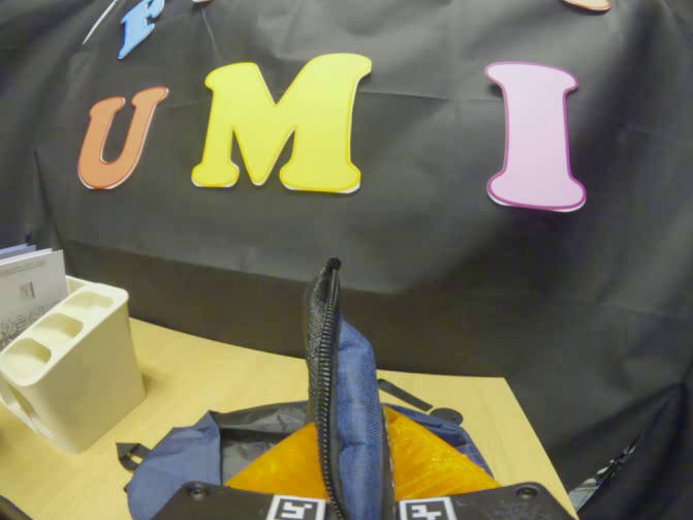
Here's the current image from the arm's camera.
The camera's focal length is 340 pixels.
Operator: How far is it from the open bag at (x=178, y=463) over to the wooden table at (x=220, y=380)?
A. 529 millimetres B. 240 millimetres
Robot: B
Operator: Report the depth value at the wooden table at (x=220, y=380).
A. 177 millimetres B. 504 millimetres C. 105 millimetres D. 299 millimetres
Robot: B
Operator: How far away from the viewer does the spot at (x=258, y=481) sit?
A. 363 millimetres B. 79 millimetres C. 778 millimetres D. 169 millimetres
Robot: B
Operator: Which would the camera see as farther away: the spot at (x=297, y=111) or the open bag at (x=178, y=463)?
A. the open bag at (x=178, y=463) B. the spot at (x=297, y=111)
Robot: B
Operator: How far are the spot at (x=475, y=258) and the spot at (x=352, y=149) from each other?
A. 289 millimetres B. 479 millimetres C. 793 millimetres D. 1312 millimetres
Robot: A
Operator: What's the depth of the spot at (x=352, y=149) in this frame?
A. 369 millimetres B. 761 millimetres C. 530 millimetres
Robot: C
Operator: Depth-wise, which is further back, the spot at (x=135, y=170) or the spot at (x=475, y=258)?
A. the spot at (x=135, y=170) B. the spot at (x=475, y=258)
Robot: A
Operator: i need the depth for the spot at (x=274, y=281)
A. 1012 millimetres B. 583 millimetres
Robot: B
